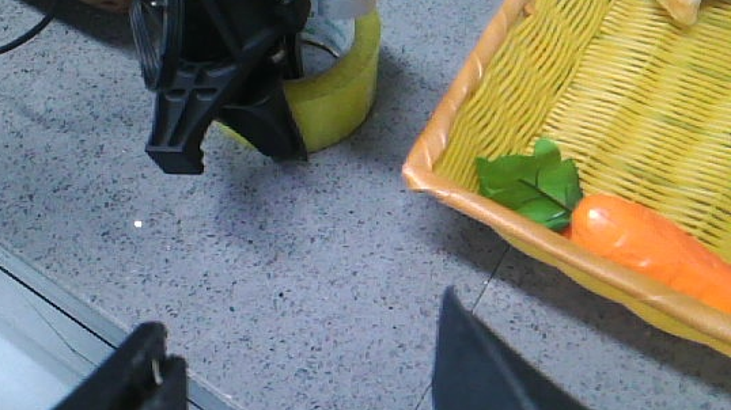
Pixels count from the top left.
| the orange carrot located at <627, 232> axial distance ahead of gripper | 18.2 cm |
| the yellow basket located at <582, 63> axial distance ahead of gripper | 31.9 cm |
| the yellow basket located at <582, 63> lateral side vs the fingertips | Right |
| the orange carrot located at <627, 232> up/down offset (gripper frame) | 5.8 cm down |
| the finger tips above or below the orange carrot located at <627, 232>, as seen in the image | Below |
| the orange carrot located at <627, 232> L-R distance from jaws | 14.8 cm to the right |
